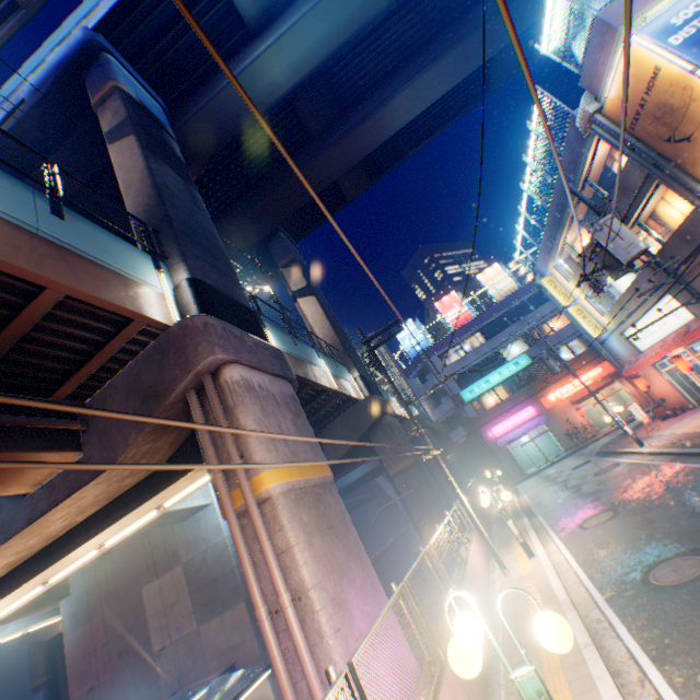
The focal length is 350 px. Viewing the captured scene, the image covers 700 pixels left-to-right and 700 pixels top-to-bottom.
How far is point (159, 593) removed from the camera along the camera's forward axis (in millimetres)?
18500

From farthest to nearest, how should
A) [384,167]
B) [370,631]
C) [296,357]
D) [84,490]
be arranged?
[384,167] → [296,357] → [84,490] → [370,631]

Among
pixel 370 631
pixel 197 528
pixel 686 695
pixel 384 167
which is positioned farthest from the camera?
pixel 384 167

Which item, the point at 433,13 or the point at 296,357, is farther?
the point at 433,13

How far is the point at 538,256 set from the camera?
81.7 feet

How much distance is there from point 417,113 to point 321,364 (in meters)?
19.5

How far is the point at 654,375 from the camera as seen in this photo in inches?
820

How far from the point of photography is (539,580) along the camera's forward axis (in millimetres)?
9211

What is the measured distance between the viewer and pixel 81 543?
32.1ft

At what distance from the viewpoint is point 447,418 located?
127 feet

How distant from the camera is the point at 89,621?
773 inches

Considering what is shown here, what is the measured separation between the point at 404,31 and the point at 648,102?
54.4 ft

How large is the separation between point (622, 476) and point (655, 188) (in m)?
11.8

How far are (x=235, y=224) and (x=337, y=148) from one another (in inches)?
346

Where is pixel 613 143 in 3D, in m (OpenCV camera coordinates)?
(9.81, -7.69, 13.05)

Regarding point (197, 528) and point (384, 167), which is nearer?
point (197, 528)

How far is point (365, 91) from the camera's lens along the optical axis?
2319cm

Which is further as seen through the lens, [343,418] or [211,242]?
[343,418]

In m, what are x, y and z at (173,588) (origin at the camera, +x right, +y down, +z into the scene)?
(-9.22, 12.47, 18.27)

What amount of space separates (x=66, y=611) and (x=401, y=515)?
5078cm

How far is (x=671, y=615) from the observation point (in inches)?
227

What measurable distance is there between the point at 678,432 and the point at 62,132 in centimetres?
3152

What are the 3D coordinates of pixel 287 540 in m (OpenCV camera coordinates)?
(-1.23, 3.74, 6.86)
